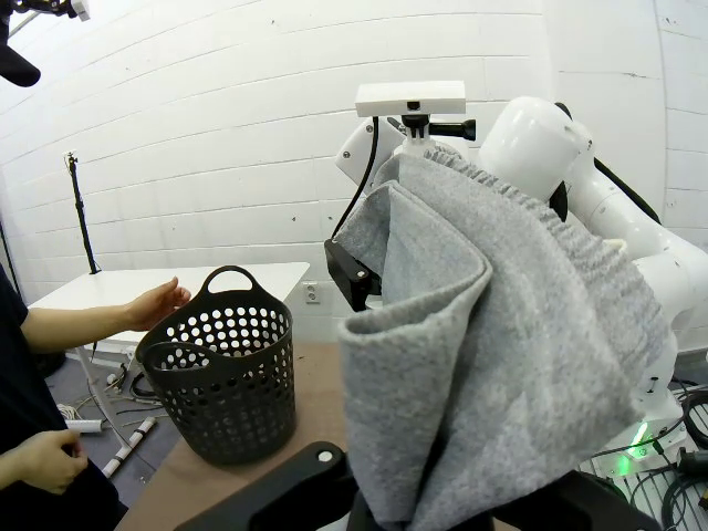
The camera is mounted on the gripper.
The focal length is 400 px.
Query: does the basket @ x=221, y=376 sit further than 200 millimeters away from the lens
Result: Yes
Query: Checking: how far is pixel x=643, y=326 from my camera right now (millimeters)?
Result: 74
Query: How much farther than pixel x=615, y=467 is pixel x=387, y=65 from the camera (millimeters)?
Result: 1073
Query: how far away is pixel x=235, y=481 from the camera in this shot
In millimeters, please.
Result: 519
